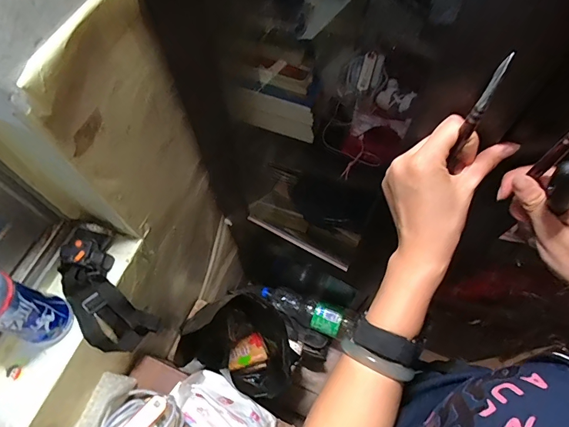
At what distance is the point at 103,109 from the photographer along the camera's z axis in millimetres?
463

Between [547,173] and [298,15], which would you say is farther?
[298,15]

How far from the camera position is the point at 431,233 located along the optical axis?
34.1cm

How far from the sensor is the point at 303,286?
1.23m

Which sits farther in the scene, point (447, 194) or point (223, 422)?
point (223, 422)

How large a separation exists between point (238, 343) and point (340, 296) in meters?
0.41

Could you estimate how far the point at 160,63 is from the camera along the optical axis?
0.53m

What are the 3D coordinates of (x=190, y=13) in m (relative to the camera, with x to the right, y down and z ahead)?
(-0.104, -0.220, 0.430)

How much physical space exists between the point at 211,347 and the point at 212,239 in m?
0.29

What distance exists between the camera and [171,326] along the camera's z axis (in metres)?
0.94

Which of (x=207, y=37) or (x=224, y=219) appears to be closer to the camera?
(x=207, y=37)

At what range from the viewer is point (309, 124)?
0.61 metres

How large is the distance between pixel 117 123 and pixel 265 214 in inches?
16.60

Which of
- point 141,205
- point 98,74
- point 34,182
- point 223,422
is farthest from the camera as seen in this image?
point 223,422

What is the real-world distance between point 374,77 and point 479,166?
64.7cm

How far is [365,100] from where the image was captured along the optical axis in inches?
37.18

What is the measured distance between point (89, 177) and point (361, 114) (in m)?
0.64

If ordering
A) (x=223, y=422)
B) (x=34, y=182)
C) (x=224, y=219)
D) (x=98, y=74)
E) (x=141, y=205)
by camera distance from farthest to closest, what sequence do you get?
(x=224, y=219)
(x=223, y=422)
(x=141, y=205)
(x=34, y=182)
(x=98, y=74)

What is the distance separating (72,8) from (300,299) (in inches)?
42.54

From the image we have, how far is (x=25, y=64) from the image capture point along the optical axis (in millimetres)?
349

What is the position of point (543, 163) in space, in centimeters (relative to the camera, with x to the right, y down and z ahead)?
(22.3, -4.3, 33.6)

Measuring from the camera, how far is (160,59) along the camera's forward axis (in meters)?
0.53

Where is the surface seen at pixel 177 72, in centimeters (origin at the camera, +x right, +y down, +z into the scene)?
(-14.3, -18.9, 52.1)
